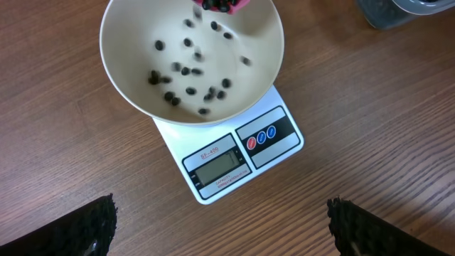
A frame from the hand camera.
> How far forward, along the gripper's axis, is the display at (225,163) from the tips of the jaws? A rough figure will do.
16 cm
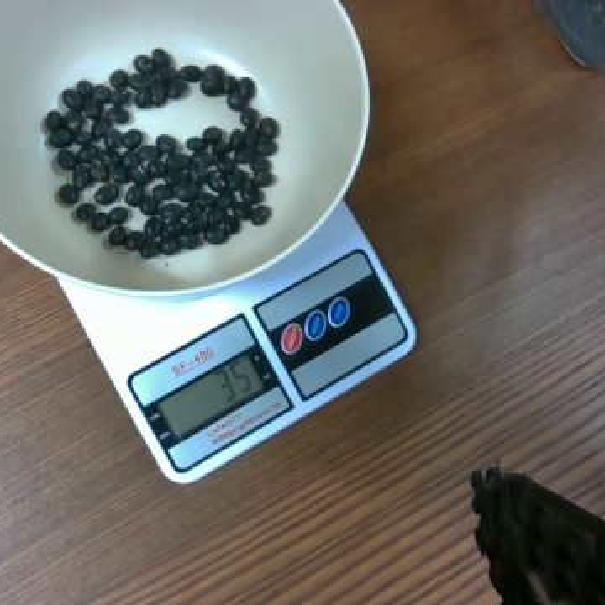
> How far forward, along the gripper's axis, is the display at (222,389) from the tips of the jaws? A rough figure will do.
16 cm
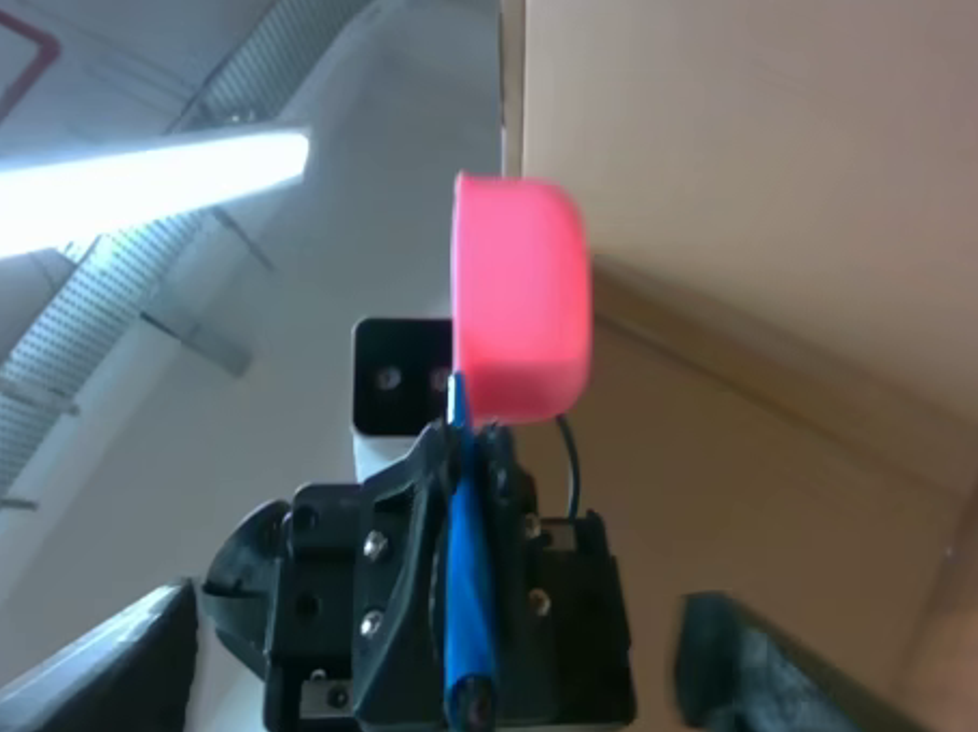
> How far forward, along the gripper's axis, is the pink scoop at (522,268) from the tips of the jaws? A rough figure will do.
10 cm
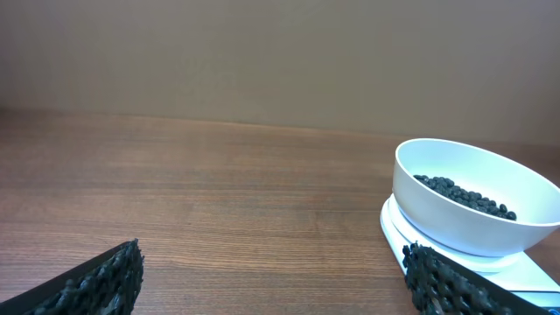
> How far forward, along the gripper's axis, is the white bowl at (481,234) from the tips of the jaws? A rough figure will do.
13 cm
